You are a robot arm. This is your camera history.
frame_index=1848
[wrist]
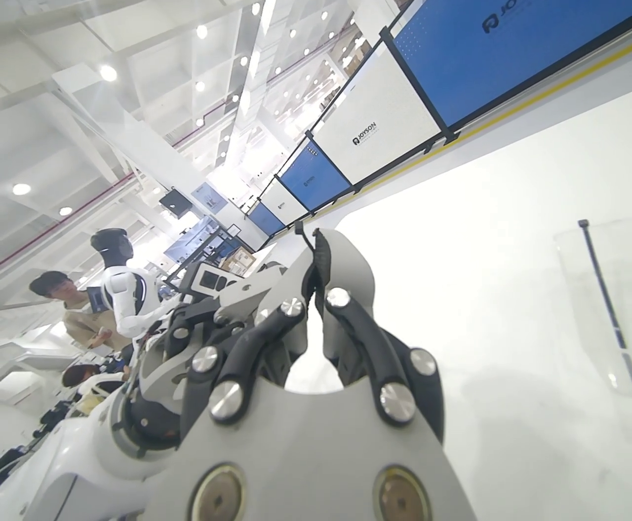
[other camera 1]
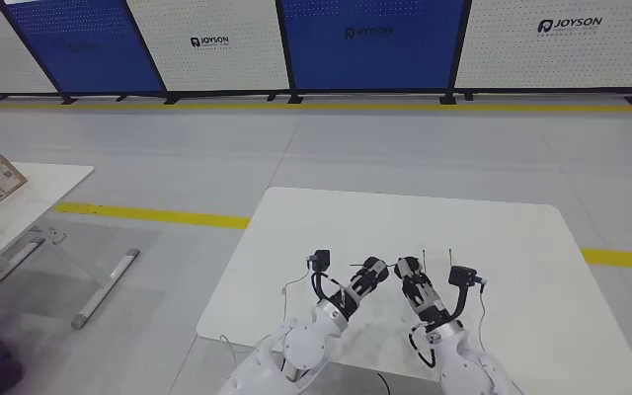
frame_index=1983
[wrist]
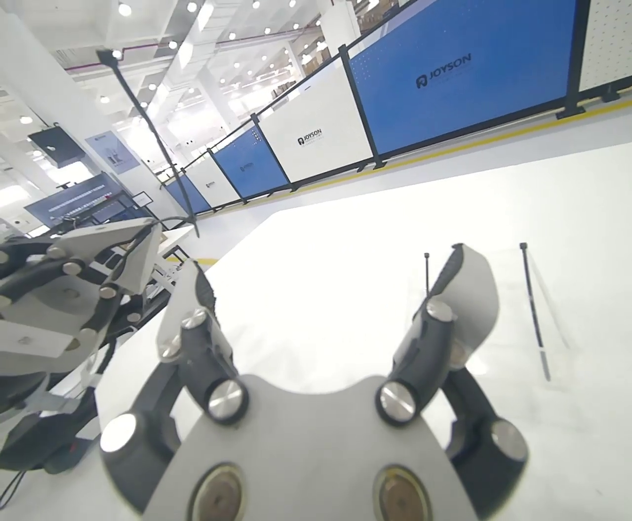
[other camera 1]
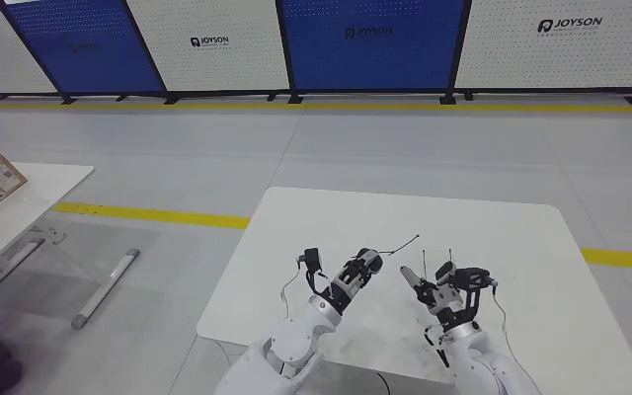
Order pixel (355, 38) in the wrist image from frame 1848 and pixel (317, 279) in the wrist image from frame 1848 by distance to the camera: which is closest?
pixel (317, 279) in the wrist image from frame 1848
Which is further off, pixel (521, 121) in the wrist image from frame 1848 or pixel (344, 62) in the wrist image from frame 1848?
pixel (344, 62) in the wrist image from frame 1848
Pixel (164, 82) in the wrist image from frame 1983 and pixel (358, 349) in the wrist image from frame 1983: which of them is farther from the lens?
pixel (164, 82) in the wrist image from frame 1983
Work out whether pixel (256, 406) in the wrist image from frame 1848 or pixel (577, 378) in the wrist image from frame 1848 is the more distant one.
pixel (577, 378) in the wrist image from frame 1848
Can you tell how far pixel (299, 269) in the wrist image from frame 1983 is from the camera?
0.400 m
